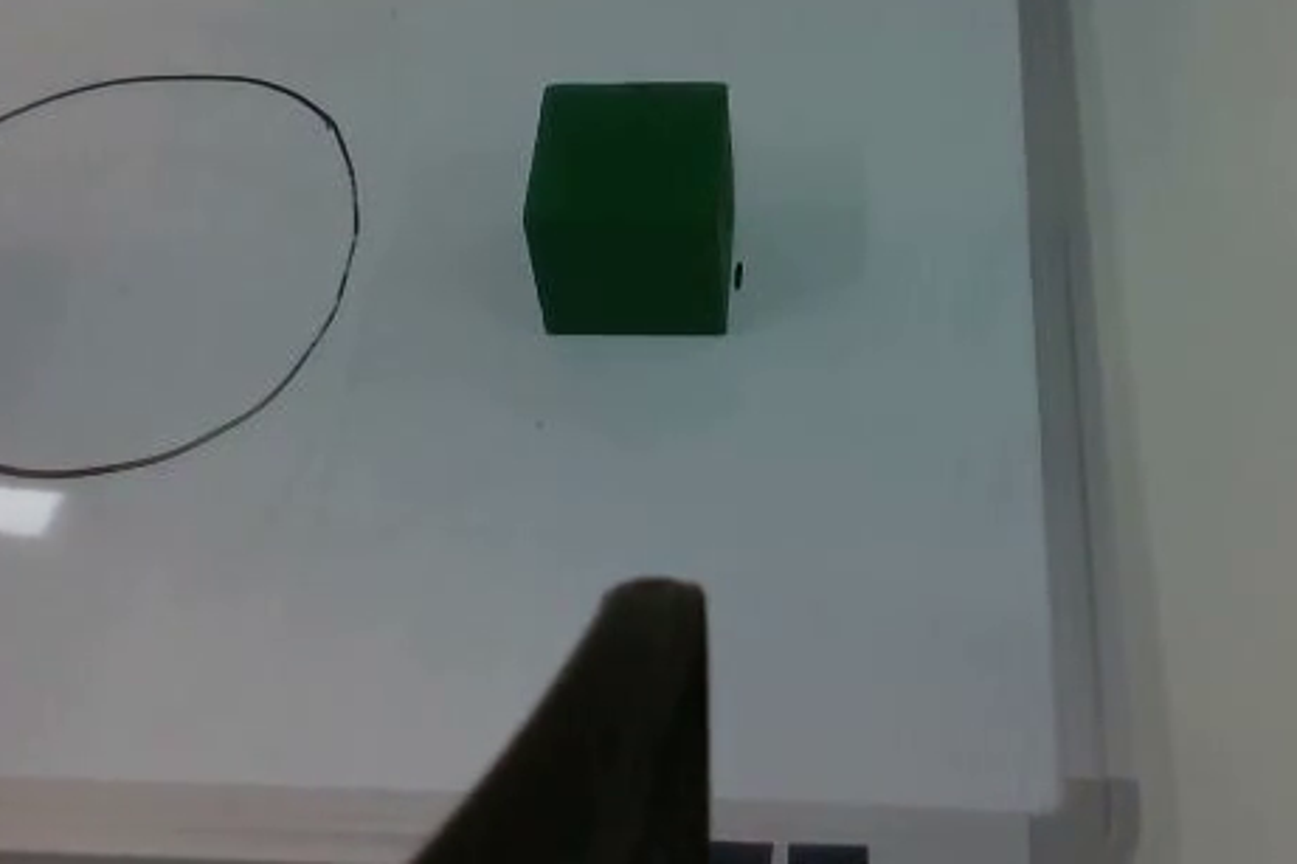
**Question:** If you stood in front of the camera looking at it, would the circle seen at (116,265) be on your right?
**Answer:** yes

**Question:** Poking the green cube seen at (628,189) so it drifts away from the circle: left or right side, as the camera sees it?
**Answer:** left

